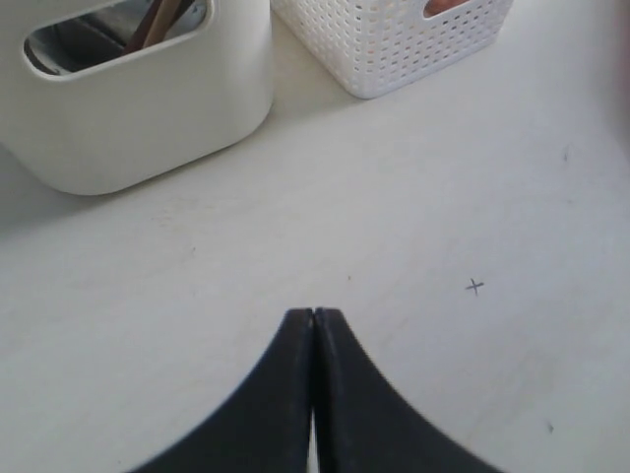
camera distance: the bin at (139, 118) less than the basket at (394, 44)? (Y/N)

Y

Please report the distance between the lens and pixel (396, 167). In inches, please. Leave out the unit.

11.4

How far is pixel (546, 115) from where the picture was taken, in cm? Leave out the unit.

30.8

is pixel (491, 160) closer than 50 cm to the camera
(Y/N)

Y

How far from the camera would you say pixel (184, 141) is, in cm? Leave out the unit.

27.3

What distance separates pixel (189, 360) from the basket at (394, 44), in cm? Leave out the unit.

20.9

